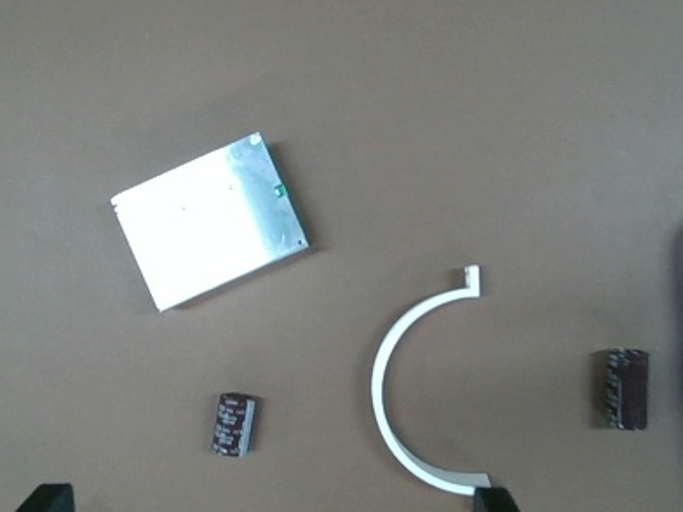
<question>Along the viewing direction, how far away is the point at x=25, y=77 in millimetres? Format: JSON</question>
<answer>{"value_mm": 568}</answer>
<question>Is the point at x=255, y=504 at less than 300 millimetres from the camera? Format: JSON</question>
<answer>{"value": false}</answer>
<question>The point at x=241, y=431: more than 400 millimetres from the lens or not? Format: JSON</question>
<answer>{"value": true}</answer>
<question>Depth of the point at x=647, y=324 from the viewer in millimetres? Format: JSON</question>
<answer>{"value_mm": 563}</answer>
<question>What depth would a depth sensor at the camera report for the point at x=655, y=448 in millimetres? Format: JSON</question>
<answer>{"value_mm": 562}</answer>
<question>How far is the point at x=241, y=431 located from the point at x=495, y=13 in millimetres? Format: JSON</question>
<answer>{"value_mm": 401}</answer>
